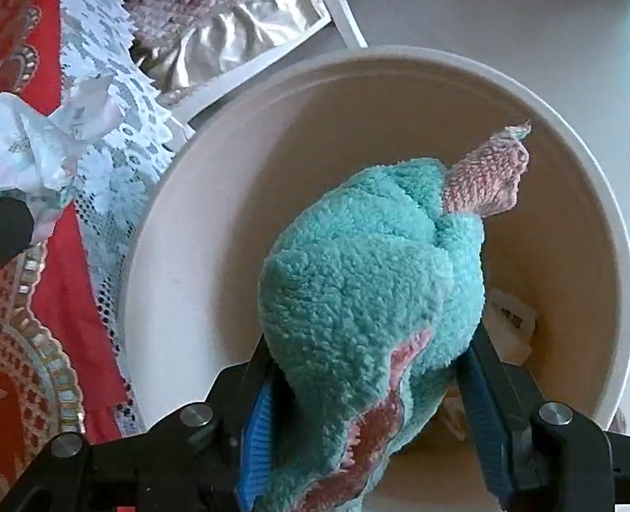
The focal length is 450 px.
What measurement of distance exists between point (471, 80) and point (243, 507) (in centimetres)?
19.9

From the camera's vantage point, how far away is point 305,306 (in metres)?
0.09

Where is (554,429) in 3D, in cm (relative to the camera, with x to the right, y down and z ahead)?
(4.2, 3.3, 6.9)

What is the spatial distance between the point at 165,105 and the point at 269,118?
0.55 m

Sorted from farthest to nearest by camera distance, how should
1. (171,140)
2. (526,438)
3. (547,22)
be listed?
(547,22)
(171,140)
(526,438)

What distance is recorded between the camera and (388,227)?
0.331 ft

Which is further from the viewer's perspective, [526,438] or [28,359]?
[28,359]

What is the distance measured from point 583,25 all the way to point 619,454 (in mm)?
1209

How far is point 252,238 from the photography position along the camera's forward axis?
330 millimetres

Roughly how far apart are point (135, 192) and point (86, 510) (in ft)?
1.12

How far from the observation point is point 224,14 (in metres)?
0.68

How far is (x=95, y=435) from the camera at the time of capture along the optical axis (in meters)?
0.19

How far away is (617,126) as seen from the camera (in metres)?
0.80

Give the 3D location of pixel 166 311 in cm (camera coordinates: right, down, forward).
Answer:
(-9.3, 3.6, 27.1)

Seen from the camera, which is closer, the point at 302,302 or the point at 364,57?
the point at 302,302

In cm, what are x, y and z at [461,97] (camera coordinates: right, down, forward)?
(7.3, -7.9, 20.8)

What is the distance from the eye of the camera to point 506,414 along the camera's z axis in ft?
0.25

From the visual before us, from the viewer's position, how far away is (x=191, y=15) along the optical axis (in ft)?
2.31

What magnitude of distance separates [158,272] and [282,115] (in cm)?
12.1

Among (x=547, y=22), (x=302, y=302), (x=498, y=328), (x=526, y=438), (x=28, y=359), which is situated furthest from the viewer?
(x=547, y=22)

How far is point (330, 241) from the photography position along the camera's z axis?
0.10m

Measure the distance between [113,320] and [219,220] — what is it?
9.8 centimetres

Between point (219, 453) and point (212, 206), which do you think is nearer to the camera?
point (219, 453)
